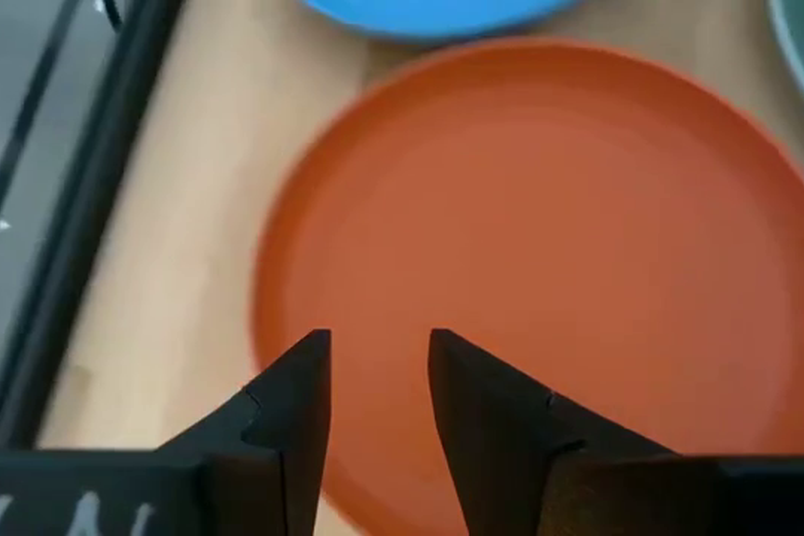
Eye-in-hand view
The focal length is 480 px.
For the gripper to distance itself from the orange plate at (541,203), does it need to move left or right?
Left.

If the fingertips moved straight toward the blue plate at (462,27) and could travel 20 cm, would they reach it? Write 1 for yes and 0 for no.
1

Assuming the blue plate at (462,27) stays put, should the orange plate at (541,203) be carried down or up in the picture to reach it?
Up.

